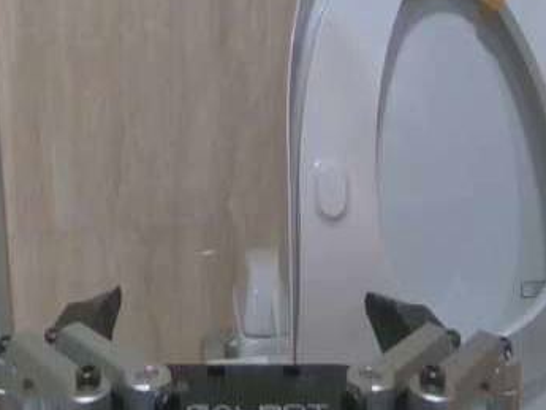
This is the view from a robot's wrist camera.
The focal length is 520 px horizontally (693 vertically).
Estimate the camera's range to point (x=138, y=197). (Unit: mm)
approx. 800 millimetres

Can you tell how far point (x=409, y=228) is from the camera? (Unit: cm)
approx. 59.5 centimetres

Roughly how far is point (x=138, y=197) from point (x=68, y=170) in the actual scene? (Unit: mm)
approx. 114 millimetres

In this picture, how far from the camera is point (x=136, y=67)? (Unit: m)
approx. 0.780 metres

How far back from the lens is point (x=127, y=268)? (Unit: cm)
approx. 80.7 centimetres

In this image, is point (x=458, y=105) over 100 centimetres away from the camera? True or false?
false

